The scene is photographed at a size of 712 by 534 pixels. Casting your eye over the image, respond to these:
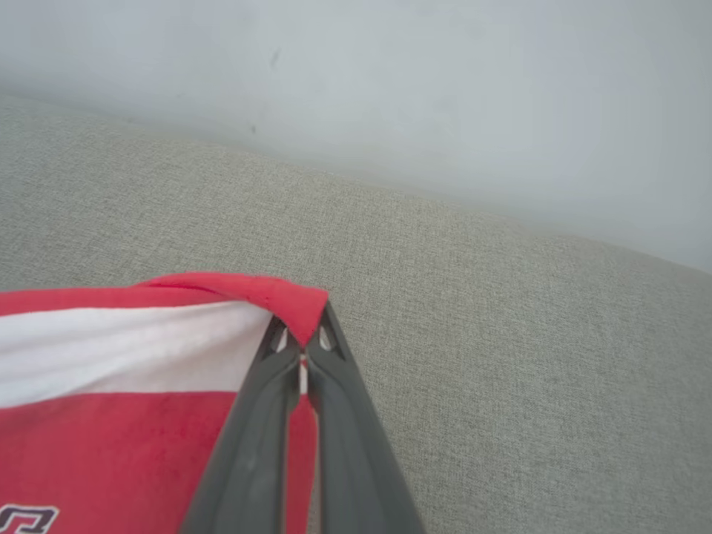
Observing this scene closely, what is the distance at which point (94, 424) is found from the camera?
15.0 cm

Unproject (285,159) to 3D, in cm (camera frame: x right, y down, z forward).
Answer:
(-9.1, -13.9, 47.2)

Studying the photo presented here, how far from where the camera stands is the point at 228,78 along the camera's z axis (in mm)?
402

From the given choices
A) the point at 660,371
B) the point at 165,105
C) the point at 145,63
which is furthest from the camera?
the point at 165,105

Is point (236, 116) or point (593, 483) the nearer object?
point (593, 483)

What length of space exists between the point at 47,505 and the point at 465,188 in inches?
18.39

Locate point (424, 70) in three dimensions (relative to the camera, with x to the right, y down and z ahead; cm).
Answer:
(6.4, -18.8, 36.7)

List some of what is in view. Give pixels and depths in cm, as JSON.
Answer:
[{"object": "pale wall", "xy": [360, 74], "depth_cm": 38.0}]

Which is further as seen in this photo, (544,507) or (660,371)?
(660,371)

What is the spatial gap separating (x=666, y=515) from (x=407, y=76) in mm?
381

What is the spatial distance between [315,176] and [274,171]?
0.032 meters

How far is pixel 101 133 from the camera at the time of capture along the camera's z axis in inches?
10.89

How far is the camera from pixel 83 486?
13.3cm

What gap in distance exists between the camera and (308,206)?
26.4 cm

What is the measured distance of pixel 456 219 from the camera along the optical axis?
28.5 cm

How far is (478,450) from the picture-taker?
0.179m

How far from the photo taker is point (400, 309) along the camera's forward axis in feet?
0.725

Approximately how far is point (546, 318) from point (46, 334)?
0.930ft
